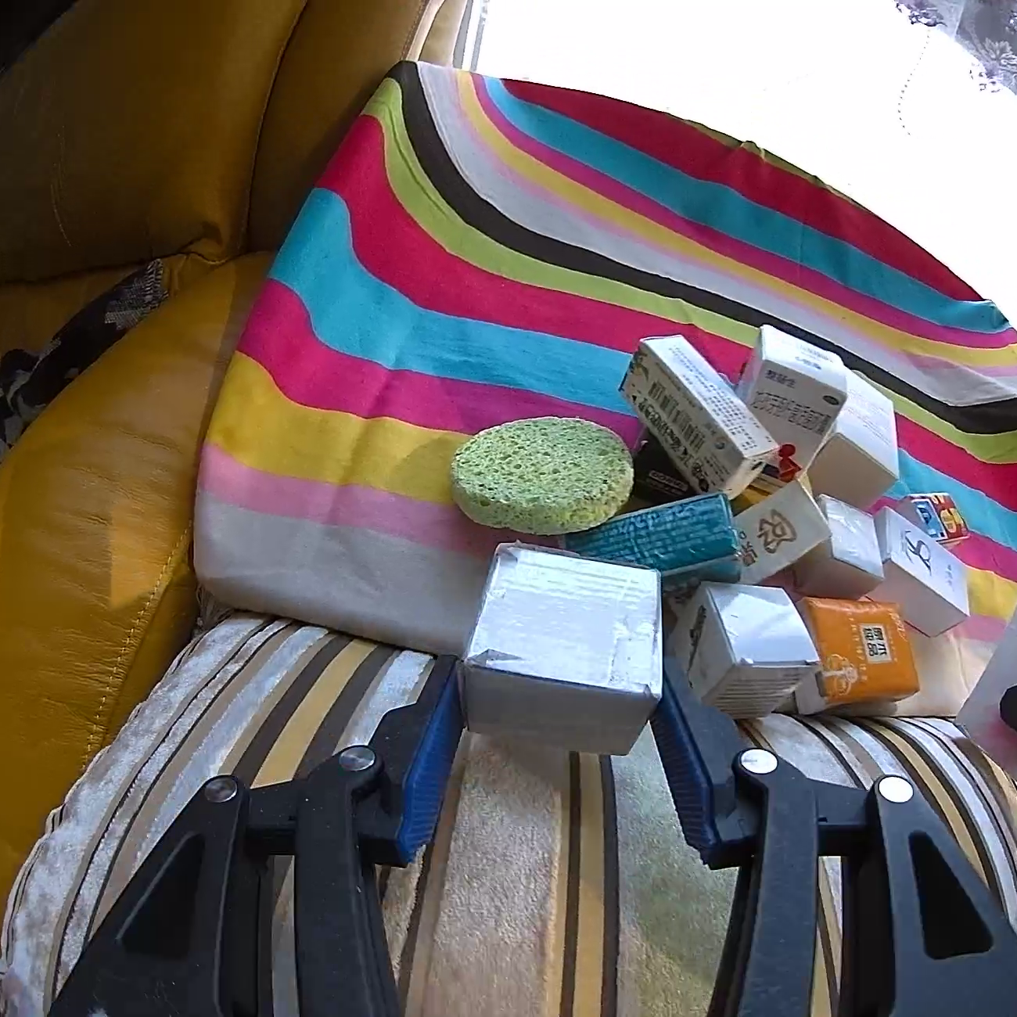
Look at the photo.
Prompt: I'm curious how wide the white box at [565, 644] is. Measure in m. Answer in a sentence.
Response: That'd be about 0.042 metres.

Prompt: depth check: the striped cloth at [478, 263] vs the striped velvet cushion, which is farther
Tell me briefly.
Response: Farther: the striped cloth

